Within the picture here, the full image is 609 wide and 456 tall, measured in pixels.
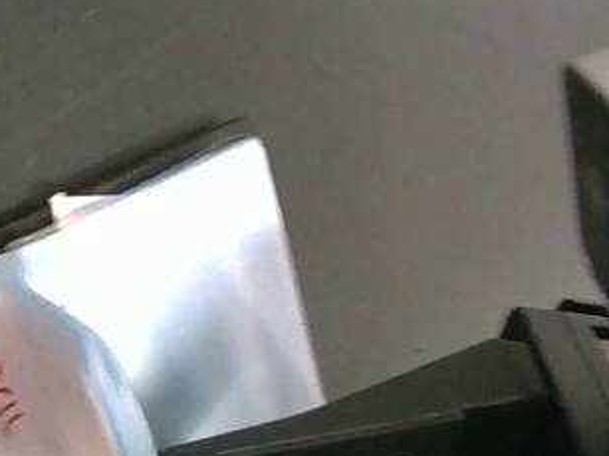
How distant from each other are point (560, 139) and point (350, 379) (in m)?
0.237

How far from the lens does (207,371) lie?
0.541 ft

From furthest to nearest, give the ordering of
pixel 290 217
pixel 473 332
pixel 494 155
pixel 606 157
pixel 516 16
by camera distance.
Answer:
pixel 516 16 > pixel 494 155 > pixel 473 332 > pixel 290 217 > pixel 606 157

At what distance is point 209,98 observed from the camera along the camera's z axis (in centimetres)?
18.8

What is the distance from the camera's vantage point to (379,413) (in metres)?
0.151

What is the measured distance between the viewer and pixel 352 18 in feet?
0.815

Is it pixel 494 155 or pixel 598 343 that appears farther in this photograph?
pixel 494 155

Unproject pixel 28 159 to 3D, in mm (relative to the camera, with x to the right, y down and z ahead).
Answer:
(-51, -13, 142)

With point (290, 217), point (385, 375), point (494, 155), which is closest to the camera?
point (290, 217)

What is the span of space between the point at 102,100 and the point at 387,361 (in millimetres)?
138

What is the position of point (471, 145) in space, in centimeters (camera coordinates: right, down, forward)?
(6.4, -3.1, 32.2)

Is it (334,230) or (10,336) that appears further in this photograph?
(334,230)

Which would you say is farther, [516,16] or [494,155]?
[516,16]

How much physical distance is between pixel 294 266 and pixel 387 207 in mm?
58

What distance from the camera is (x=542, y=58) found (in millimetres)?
402

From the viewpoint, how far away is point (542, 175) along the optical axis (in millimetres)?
397

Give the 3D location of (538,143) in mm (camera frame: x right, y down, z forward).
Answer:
(109, -39, 393)

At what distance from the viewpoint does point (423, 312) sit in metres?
0.280

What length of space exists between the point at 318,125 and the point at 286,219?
32 mm

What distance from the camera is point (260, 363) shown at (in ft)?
0.590

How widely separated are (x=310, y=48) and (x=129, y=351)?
11.4 centimetres

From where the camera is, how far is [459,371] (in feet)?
0.528

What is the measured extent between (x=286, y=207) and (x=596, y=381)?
9.1cm
